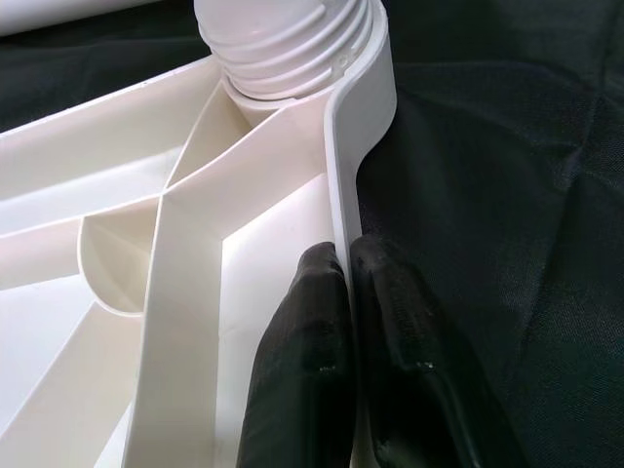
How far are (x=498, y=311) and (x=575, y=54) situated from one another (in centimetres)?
10.5

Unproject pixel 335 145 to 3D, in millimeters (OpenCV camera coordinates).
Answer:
(5, -23, 103)

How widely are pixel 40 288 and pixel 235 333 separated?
0.403 feet

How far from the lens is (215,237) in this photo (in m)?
0.159

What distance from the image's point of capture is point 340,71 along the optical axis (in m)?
0.121

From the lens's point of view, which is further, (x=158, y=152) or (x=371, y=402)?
(x=158, y=152)

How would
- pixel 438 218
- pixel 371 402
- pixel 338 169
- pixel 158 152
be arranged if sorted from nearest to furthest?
pixel 371 402 < pixel 338 169 < pixel 438 218 < pixel 158 152

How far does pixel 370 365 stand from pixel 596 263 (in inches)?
3.35

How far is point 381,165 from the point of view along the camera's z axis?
15.5cm

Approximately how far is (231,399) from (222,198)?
0.230ft

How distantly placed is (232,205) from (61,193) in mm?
142

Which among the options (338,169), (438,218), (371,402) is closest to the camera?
(371,402)

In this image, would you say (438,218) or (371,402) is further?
(438,218)

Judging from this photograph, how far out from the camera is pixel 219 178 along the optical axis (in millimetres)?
142

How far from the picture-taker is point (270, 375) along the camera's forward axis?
0.199 feet

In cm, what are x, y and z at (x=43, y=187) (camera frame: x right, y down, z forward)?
(-16.1, -2.8, 23.5)

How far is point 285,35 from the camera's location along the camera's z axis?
11.2 centimetres

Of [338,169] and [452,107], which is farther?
[452,107]

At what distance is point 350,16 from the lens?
4.58 inches

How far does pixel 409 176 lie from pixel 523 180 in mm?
38

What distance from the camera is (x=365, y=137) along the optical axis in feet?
0.443

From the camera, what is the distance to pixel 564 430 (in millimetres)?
95

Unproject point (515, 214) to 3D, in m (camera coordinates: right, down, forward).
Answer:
(0.063, -0.006, 0.126)
